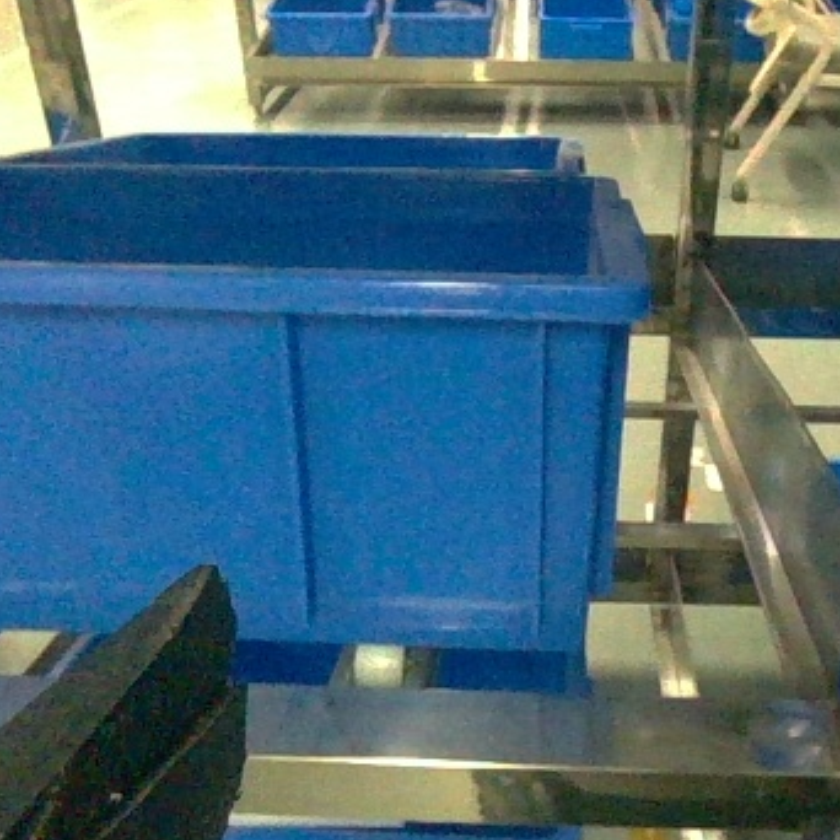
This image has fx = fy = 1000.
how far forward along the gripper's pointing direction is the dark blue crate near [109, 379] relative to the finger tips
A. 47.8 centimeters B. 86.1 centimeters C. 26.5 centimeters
C. 26.5 centimeters

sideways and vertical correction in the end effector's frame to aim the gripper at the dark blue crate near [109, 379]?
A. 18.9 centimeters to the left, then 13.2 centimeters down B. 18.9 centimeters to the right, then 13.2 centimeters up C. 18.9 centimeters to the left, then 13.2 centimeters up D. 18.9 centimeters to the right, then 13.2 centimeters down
A. 18.9 centimeters to the left, then 13.2 centimeters down

